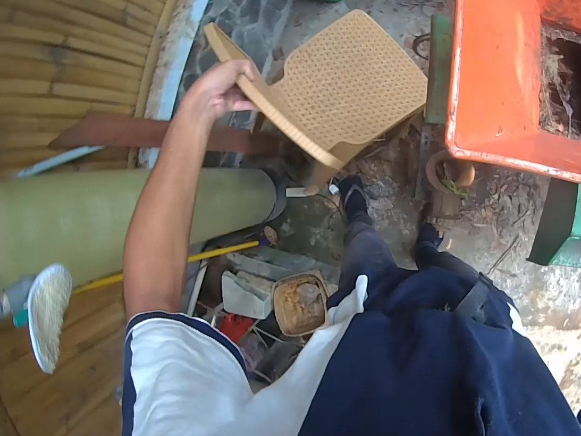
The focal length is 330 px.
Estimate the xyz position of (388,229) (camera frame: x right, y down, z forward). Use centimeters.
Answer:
(43.5, 5.1, 141.0)

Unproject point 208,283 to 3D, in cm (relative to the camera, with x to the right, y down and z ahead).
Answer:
(-39.8, 29.9, 149.9)

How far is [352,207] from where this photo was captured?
1.369 m

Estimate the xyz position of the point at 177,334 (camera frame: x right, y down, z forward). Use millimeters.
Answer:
(-110, 103, 280)

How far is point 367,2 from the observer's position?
131.9 centimetres

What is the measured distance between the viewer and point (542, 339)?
1181 millimetres

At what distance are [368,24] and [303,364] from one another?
3.035 ft

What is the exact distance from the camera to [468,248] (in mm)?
1300

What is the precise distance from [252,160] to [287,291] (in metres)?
0.690

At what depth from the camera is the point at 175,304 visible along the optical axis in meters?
0.366

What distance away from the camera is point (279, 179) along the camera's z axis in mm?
1545

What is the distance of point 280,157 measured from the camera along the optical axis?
1.595 metres

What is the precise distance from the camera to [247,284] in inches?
52.91

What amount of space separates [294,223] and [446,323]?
1.259m

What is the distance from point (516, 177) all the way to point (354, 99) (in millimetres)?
847

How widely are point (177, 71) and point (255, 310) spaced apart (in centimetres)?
94.0

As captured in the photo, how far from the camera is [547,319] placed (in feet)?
3.858
